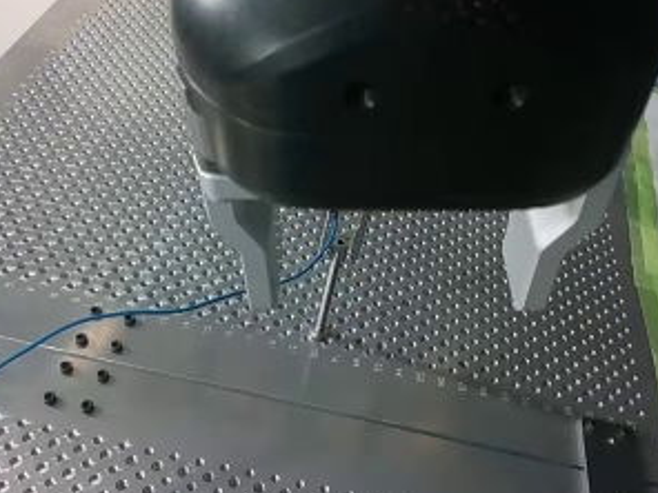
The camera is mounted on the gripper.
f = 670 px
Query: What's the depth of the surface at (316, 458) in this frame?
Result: 543 millimetres
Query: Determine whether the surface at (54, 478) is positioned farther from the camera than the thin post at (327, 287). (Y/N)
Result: N
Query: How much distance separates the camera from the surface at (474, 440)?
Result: 576 millimetres
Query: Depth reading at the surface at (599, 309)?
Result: 708 millimetres
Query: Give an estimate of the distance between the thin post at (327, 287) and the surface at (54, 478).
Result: 255 millimetres
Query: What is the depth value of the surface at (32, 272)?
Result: 628 millimetres
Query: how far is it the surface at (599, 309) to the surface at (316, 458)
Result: 354 millimetres
